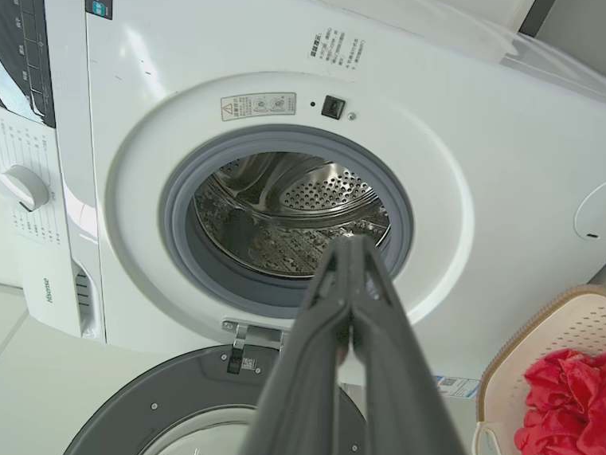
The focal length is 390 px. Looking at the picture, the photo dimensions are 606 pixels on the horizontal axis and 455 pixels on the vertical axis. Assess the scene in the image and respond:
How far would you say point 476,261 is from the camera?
1.757ft

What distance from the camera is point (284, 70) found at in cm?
38.7

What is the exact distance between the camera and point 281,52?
1.239 feet

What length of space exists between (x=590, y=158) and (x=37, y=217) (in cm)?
70.5

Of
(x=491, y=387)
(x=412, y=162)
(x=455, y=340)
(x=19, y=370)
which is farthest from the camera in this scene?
(x=19, y=370)

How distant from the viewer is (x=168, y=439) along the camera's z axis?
563mm

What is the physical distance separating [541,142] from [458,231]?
0.157 meters

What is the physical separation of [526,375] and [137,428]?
0.565 meters

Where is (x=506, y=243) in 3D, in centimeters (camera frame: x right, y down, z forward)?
(27.8, 2.2, 51.3)

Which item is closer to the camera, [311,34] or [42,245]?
[311,34]

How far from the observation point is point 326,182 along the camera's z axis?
2.946 feet

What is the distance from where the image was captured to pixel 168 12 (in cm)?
36.5

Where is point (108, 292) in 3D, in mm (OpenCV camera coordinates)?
(-292, 97, 621)

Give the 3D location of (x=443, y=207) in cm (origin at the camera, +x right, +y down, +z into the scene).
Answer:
(18.2, -2.7, 50.0)

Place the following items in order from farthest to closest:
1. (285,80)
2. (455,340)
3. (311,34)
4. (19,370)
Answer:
(19,370) → (455,340) → (285,80) → (311,34)

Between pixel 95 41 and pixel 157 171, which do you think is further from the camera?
pixel 157 171

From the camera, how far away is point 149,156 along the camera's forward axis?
0.479m

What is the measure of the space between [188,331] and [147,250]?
0.164 meters

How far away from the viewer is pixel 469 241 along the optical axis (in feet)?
1.684

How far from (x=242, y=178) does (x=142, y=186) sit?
0.437 metres

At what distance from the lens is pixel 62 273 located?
0.604m

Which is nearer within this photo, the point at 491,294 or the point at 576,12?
the point at 491,294
